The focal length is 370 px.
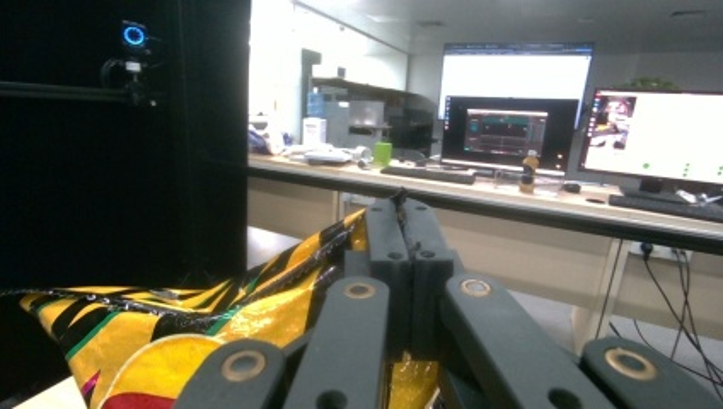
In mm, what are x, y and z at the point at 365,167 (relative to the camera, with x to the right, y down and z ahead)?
(23, -179, 1777)

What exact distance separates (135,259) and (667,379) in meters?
1.620

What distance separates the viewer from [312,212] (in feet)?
6.085

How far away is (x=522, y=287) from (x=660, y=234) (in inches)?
25.99

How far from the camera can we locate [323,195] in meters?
1.808

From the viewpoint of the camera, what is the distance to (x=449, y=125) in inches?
72.81

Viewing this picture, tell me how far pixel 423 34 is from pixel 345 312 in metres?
4.729

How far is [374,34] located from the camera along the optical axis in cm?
452.7

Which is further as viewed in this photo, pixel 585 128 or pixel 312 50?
pixel 312 50

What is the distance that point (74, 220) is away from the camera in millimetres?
1194

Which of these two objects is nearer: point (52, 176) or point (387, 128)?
point (52, 176)

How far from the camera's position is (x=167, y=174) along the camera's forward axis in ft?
4.747

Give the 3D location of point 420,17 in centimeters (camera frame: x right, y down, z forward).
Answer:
(68.3, -216.2, 425.6)

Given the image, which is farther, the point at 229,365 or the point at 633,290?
the point at 633,290

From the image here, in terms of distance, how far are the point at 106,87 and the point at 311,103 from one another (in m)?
3.837

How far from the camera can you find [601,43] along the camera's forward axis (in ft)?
11.826

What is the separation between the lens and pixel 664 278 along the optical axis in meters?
1.274
